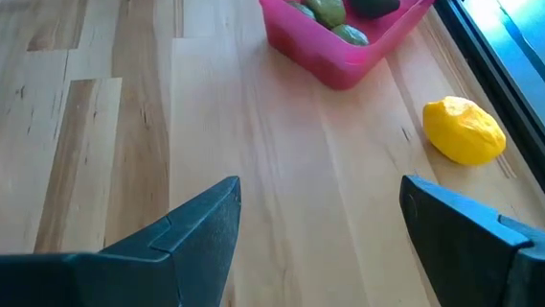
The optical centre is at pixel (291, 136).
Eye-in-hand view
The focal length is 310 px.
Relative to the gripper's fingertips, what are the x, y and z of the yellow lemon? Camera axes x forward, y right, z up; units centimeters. (14.0, 12.4, 2.0)
